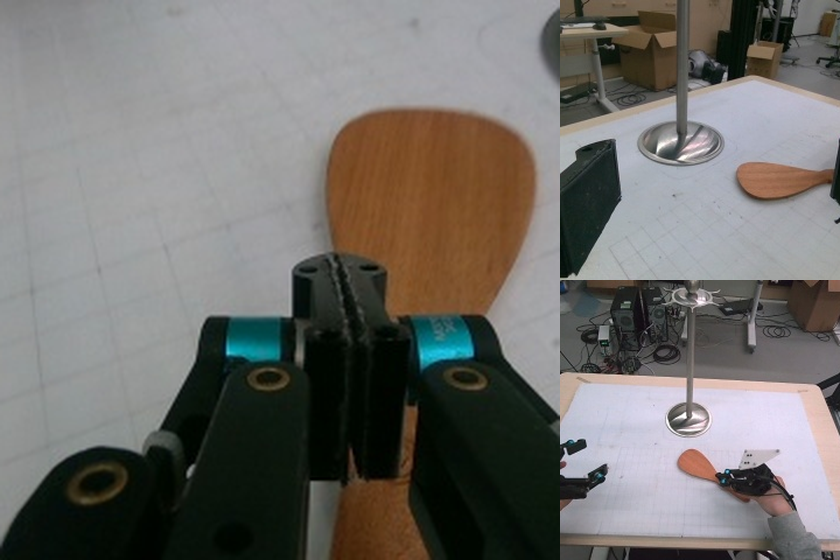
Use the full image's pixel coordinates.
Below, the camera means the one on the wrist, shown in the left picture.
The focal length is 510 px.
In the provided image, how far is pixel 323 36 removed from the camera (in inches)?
10.51

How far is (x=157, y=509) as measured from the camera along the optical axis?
54mm

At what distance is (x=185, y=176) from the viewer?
20.7 cm

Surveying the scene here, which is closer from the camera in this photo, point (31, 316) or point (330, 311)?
point (330, 311)

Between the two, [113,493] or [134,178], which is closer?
[113,493]

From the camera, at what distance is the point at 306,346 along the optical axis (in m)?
0.074

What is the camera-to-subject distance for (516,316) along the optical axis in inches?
6.15

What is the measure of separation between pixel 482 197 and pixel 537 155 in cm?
4.3

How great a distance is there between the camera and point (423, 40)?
0.257 m

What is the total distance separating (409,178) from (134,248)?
0.341 feet

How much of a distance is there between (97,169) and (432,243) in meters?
0.140

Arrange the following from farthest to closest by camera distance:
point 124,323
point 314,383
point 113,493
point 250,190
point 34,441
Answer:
1. point 250,190
2. point 124,323
3. point 34,441
4. point 314,383
5. point 113,493

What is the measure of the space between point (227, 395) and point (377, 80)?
0.696 feet

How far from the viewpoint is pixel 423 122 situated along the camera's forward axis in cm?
20.3

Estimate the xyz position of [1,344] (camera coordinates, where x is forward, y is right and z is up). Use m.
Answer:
(0.164, -0.090, -0.021)

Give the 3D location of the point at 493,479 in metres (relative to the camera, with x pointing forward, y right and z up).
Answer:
(0.050, 0.021, -0.020)

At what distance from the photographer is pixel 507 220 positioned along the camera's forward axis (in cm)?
17.1

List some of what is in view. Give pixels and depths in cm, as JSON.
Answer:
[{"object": "spatula", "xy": [430, 194], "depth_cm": 18.1}]
